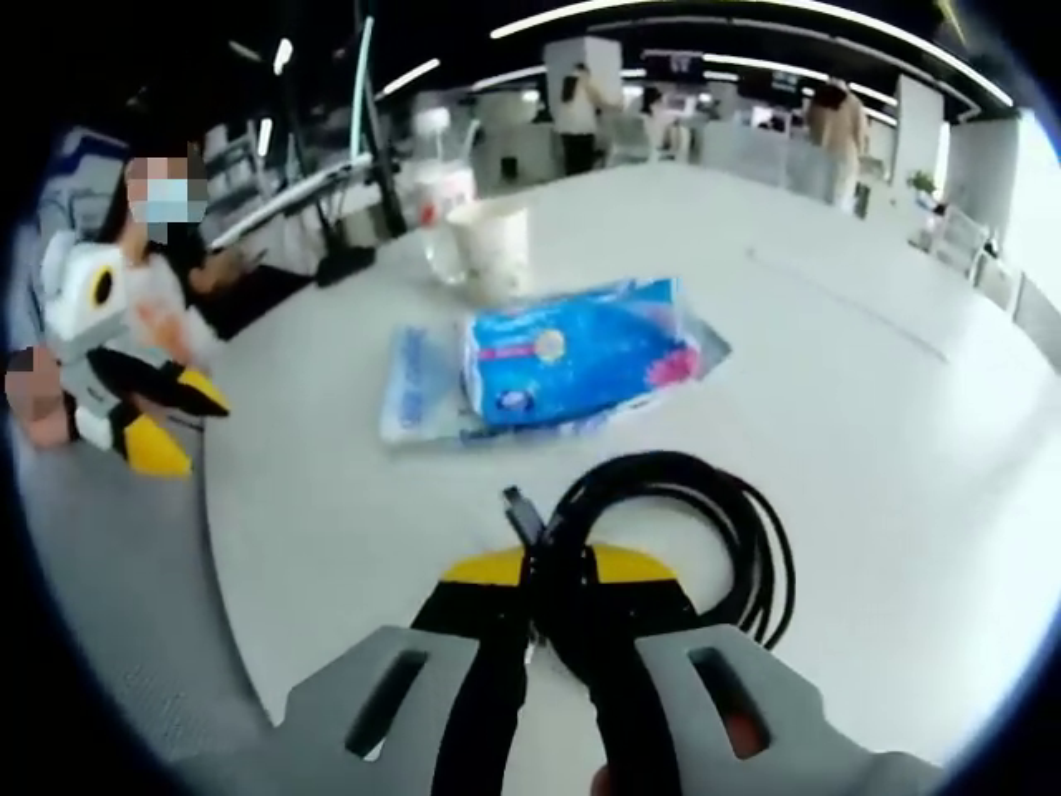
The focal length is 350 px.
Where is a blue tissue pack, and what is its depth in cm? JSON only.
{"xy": [554, 360], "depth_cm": 19.9}
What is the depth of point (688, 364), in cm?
18.8
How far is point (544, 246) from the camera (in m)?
0.38
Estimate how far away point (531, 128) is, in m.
2.95
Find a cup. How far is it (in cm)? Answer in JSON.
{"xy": [491, 232], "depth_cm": 23.6}
